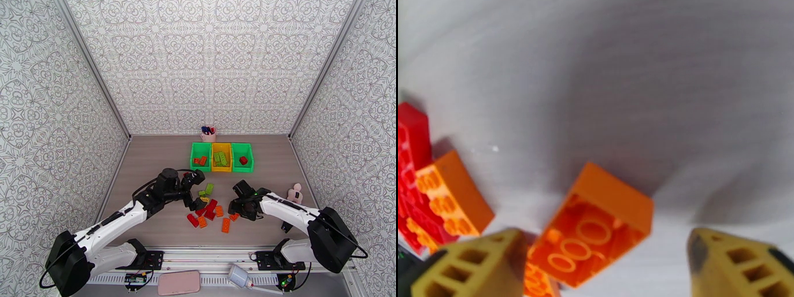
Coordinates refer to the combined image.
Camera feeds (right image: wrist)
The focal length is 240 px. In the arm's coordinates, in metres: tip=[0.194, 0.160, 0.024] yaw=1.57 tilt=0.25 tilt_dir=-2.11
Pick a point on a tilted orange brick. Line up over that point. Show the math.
Tilted orange brick: pixel (594, 228)
Where the gripper would land: (615, 242)
Offset right in the image ~ -0.007 m
Offset up in the image ~ 0.009 m
Image right, in the arm's axes = (cos(yaw), sin(yaw)) = (cos(1.57), sin(1.57)) = (0.001, 1.000)
Image up, in the arm's axes = (-sin(yaw), cos(yaw)) = (-1.000, 0.001)
Move = offset right * image right + offset up * image up = -0.007 * (0.001, 1.000) + 0.009 * (-1.000, 0.001) = (-0.009, -0.007) m
Goal = tip + move = (0.194, 0.160) + (-0.009, -0.007) = (0.185, 0.153) m
Length of the move = sqrt((-0.009)**2 + (-0.007)**2) = 0.011 m
Lined up already (within 0.02 m)? 0.011 < 0.02, so yes
